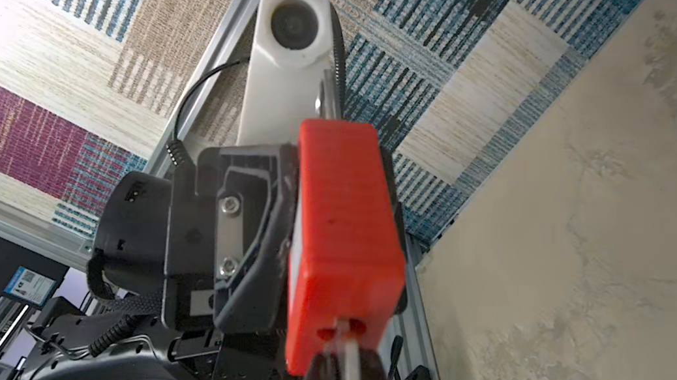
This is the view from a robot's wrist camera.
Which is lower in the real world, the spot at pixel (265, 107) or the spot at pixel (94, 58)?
The spot at pixel (265, 107)

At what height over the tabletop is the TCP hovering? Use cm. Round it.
31 cm

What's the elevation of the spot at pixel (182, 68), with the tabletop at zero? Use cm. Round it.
42 cm

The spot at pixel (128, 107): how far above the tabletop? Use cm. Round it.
46 cm

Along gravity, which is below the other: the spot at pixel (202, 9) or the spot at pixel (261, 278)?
The spot at pixel (261, 278)

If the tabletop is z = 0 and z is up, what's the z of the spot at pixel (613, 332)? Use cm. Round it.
0 cm

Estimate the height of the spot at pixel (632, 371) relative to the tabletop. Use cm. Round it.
0 cm

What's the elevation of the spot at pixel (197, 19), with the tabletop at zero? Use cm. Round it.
43 cm

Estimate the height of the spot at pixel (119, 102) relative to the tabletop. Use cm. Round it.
47 cm

